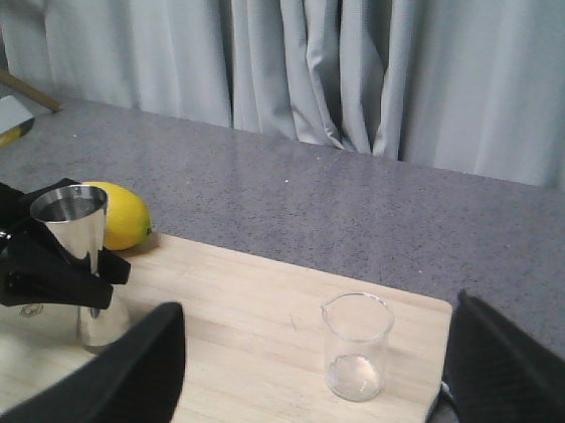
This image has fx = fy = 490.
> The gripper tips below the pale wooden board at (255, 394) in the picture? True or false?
false
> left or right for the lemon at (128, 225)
left
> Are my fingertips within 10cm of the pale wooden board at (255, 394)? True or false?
false
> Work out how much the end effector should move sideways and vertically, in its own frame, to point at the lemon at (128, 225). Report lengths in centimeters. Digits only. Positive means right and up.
(-18, -11)
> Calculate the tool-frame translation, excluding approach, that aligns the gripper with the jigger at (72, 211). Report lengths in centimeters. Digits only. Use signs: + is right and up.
(-17, -6)
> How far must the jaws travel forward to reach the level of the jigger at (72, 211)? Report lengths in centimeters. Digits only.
22
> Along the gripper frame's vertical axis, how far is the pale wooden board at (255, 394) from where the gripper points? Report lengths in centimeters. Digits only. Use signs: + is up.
-18
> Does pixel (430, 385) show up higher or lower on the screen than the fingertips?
lower
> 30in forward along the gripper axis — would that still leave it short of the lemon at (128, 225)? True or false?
false
